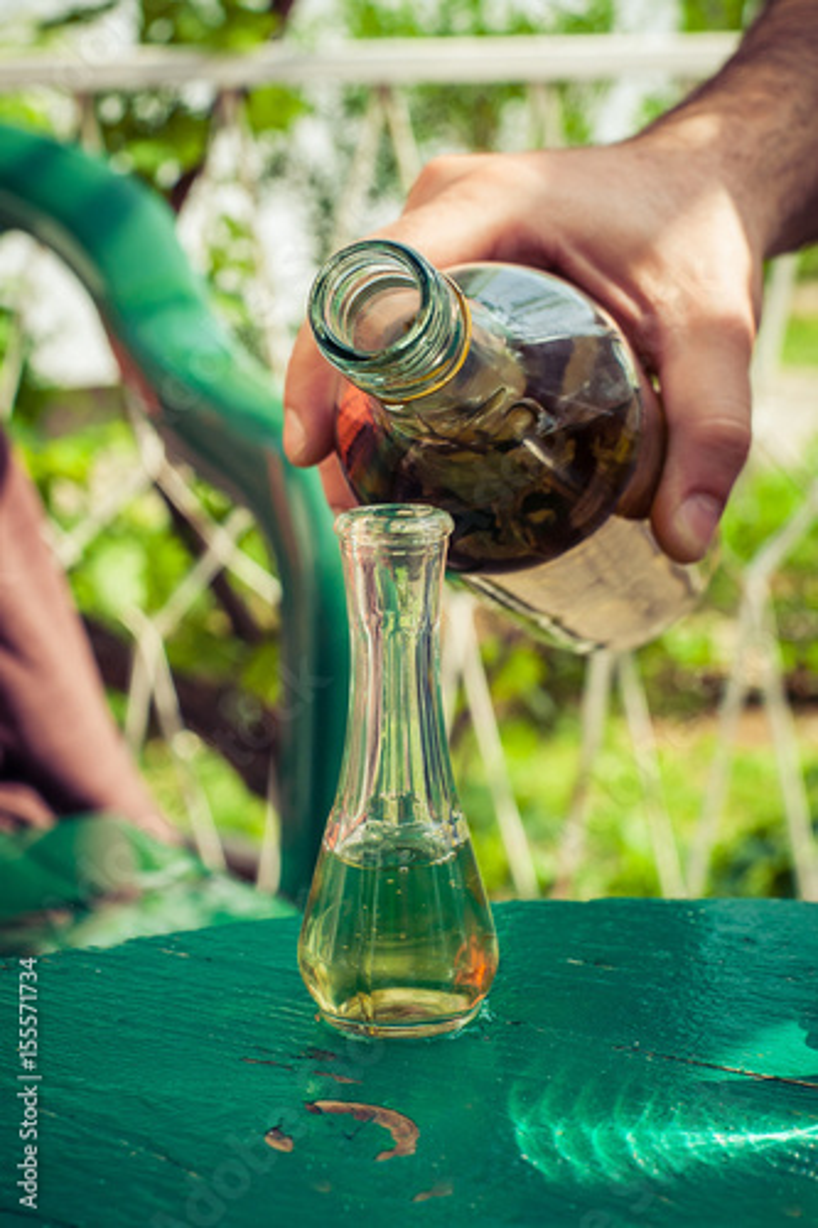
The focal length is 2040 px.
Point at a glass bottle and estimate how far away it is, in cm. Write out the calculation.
Pixel: (396, 806)
Opposite edges: (391, 507), (401, 1032)
Apparent size = sqrt((401 - 391)^2 + (1032 - 507)^2) = 525 px
True size: about 12.0 cm
Distance = focal length * true size / apparent size = 2040 * 12.0 / 525 = 46.6 cm
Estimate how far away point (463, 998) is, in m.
0.463
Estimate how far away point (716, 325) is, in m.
0.608
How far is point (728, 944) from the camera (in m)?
0.512
